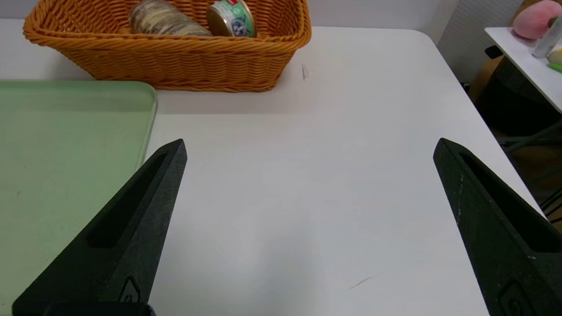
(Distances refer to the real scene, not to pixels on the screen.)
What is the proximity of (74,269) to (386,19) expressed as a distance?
1.886 ft

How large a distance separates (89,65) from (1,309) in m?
0.251

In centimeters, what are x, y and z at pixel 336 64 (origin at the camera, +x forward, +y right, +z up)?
(47.4, 8.1, 13.5)

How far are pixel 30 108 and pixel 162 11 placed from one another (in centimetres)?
19.3

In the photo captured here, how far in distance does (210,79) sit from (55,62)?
0.726 ft

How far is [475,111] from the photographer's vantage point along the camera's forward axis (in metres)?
0.421

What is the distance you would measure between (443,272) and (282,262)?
139 millimetres

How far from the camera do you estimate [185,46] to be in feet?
1.078

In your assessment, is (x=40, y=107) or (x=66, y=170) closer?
(x=66, y=170)

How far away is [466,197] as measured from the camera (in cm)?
10.6

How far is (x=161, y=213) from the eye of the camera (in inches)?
4.01

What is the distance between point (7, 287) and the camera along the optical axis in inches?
9.62

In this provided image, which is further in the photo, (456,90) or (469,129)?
(456,90)

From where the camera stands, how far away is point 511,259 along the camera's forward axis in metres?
0.081

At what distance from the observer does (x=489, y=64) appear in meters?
1.582

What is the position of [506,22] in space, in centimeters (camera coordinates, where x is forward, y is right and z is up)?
(141.9, 98.0, 59.1)

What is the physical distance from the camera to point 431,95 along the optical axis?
0.439 m

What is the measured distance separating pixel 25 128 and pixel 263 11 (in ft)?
1.102

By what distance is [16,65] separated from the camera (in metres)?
0.425

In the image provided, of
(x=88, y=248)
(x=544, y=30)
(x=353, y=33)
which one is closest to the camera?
(x=88, y=248)

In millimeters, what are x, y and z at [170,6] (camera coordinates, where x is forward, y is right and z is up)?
(437, -148, 202)

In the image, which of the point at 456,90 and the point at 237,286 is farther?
the point at 456,90

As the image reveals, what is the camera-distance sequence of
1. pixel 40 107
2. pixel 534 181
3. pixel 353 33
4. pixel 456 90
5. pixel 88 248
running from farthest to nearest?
pixel 534 181
pixel 353 33
pixel 456 90
pixel 40 107
pixel 88 248
